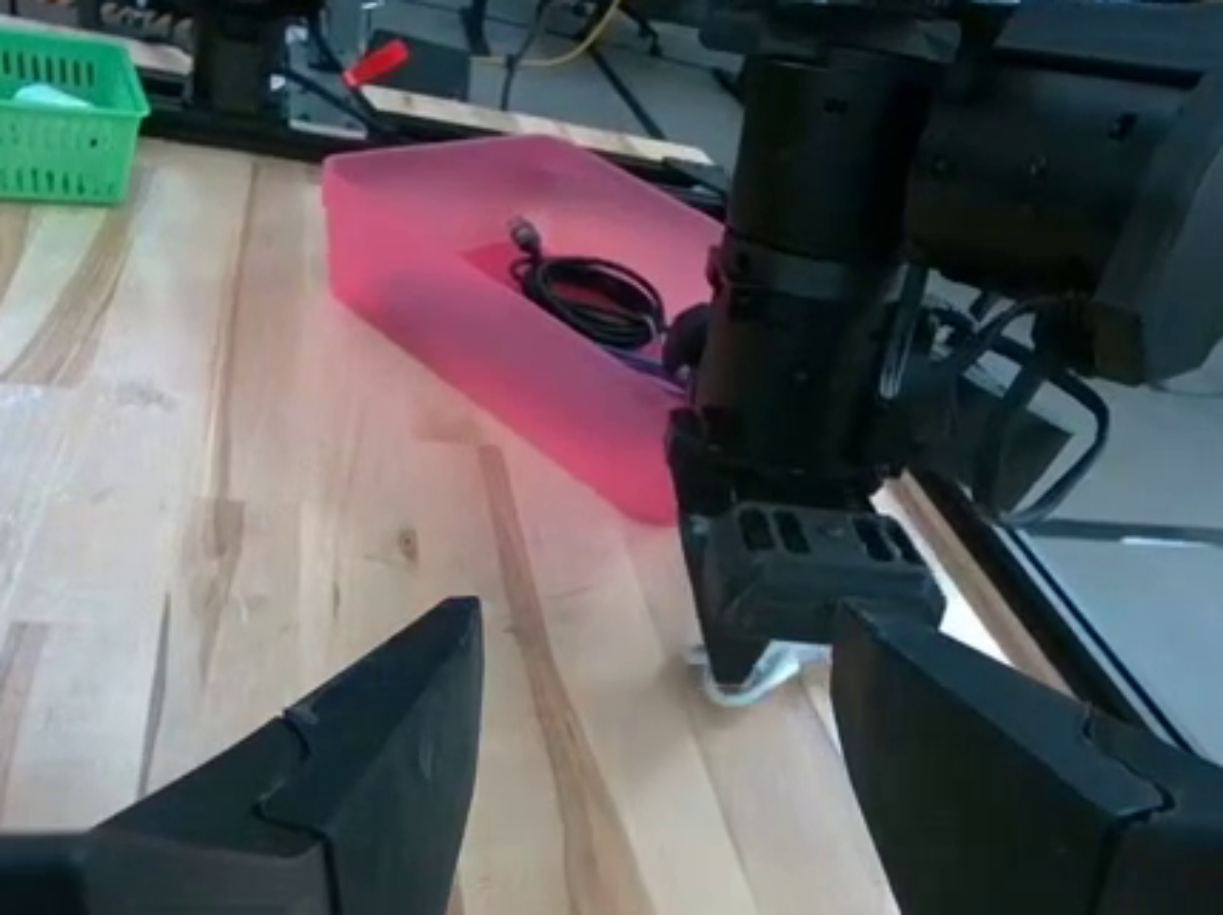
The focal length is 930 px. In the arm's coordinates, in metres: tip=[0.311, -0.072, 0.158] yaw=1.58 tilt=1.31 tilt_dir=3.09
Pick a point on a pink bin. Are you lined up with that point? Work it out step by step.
Pink bin: at (514, 374)
Spot straight below the gripper: below the picture
Gap right in the picture ≈ -0.016 m
Gap up in the picture ≈ 0.283 m
Picture right, in the arm's axes = (cos(yaw), sin(yaw)) = (cos(1.58), sin(1.58)) = (-0.009, 1.000)
Picture up, in the arm's axes = (-sin(yaw), cos(yaw)) = (-1.000, -0.009)
Move = gap right · picture right + gap up · picture up = -0.016 · (-0.009, 1.000) + 0.283 · (-1.000, -0.009) = (-0.283, -0.019) m
Goal = tip + move = (0.311, -0.072) + (-0.283, -0.019) = (0.028, -0.091) m
Length of the move = √((-0.283)² + (-0.019)²) = 0.284 m
Lined up (within 0.02 m)? 0.284 ≥ 0.02, so no
